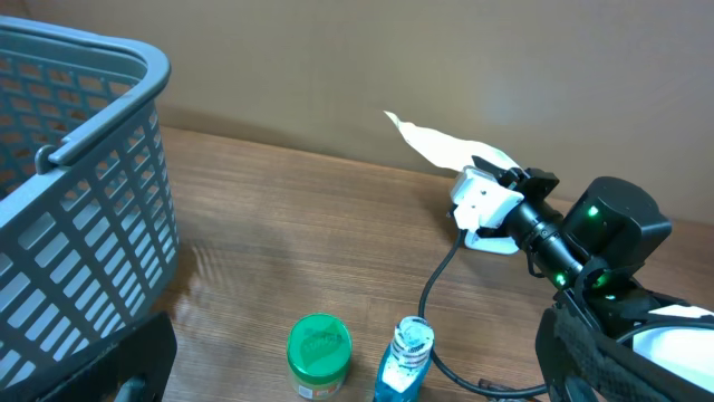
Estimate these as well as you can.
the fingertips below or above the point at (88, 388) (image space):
Above.
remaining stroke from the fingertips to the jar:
7.5 inches.
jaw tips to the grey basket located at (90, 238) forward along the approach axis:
7.1 inches.
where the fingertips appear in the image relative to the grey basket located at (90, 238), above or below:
Below.
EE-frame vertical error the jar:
Down 8.6 inches.
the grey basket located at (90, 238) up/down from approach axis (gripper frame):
Down 3.4 inches.
